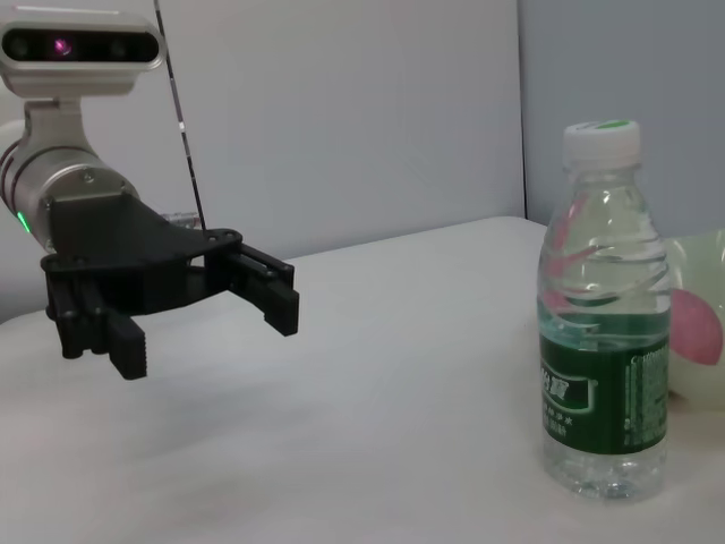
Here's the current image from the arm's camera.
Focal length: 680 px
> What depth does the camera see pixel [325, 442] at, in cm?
41.5 cm
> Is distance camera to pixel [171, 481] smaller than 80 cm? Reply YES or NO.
YES
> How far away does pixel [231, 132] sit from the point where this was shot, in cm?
74.2 cm
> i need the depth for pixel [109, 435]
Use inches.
17.8 in
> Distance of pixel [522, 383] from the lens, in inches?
18.0 in
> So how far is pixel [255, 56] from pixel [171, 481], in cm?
47.9 cm
